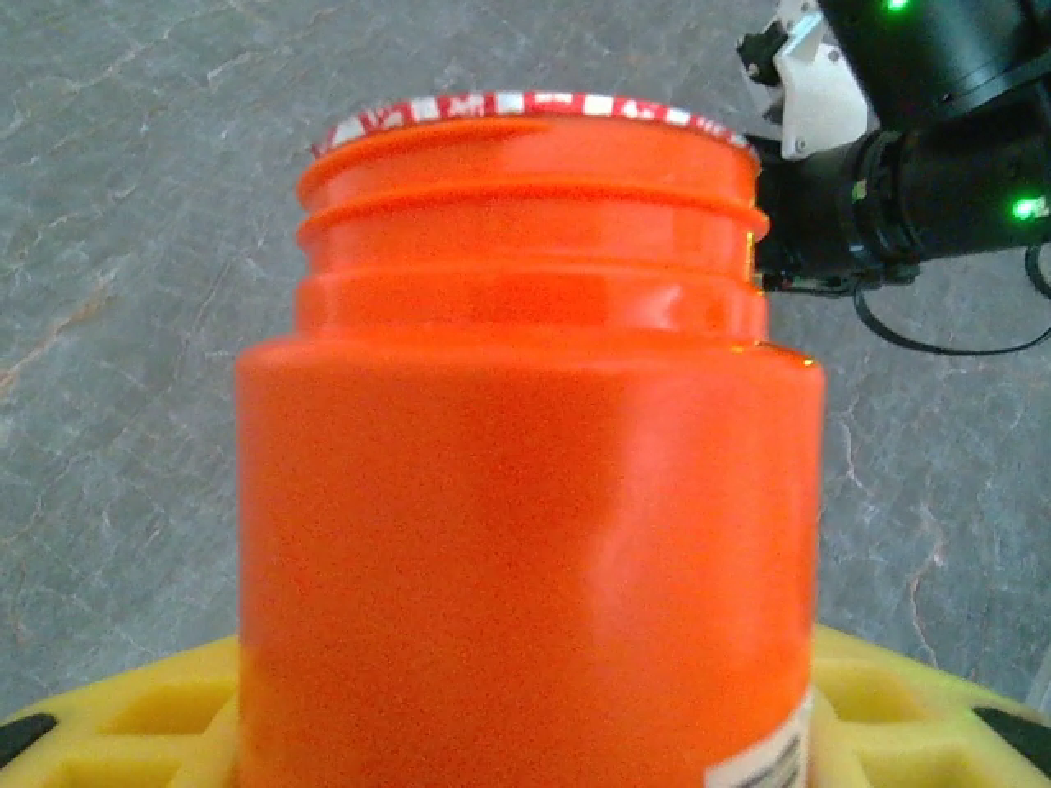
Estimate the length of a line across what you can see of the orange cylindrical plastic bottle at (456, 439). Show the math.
Real size ≈ 5.3 cm
Edge pixels: (238, 439), (821, 439)
Size in the image = 821 − 238 = 583 px
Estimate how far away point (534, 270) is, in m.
0.05
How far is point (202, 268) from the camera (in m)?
0.31
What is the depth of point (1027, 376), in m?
0.45
